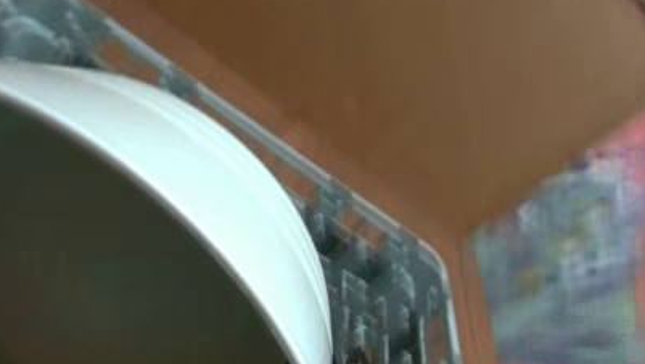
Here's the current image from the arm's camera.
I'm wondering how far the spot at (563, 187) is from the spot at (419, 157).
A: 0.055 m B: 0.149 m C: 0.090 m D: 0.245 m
D: 0.245 m
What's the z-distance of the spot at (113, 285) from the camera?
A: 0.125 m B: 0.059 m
A: 0.125 m
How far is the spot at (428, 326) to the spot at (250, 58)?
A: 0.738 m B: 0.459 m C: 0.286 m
B: 0.459 m
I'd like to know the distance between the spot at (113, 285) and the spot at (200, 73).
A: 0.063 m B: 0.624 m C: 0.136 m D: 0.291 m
B: 0.624 m
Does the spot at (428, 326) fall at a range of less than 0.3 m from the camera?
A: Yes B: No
B: No
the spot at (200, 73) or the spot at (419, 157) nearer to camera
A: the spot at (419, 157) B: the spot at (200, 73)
B: the spot at (200, 73)
